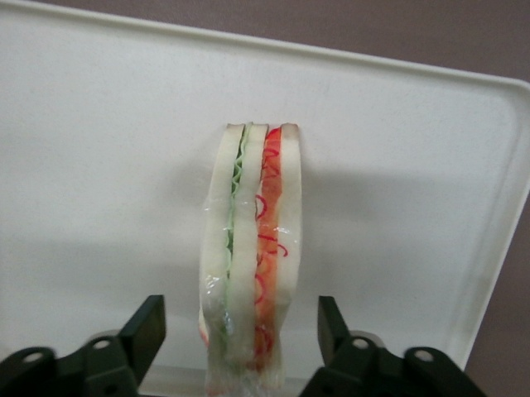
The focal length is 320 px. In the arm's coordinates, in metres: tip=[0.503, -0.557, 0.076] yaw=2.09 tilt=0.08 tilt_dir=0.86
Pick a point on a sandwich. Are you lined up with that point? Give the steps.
Sandwich: pixel (252, 248)
Going straight down, the gripper lands at: (243, 305)
Error right in the picture ≈ 0.005 m
Error up in the picture ≈ 0.035 m
Picture right, in the arm's axes = (cos(yaw), sin(yaw)) = (cos(2.09), sin(2.09)) = (-0.496, 0.868)
Picture up, in the arm's axes = (-sin(yaw), cos(yaw)) = (-0.868, -0.496)
Move = error right · picture right + error up · picture up = 0.005 · (-0.496, 0.868) + 0.035 · (-0.868, -0.496) = (-0.033, -0.013) m
Goal = tip + move = (0.503, -0.557) + (-0.033, -0.013) = (0.470, -0.570) m
Length of the move = √((-0.033)² + (-0.013)²) = 0.035 m
Lined up (within 0.02 m)? 0.035 ≥ 0.02, so no
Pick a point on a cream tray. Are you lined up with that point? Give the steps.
Cream tray: pixel (99, 123)
Going straight down, the gripper lands at: (243, 305)
Error right in the picture ≈ -0.093 m
Error up in the picture ≈ 0.091 m
Picture right, in the arm's axes = (cos(yaw), sin(yaw)) = (cos(2.09), sin(2.09)) = (-0.496, 0.868)
Picture up, in the arm's axes = (-sin(yaw), cos(yaw)) = (-0.868, -0.496)
Move = error right · picture right + error up · picture up = -0.093 · (-0.496, 0.868) + 0.091 · (-0.868, -0.496) = (-0.033, -0.126) m
Goal = tip + move = (0.503, -0.557) + (-0.033, -0.126) = (0.470, -0.683) m
Length of the move = √((-0.033)² + (-0.126)²) = 0.130 m
Lined up (within 0.02 m)? 0.130 ≥ 0.02, so no
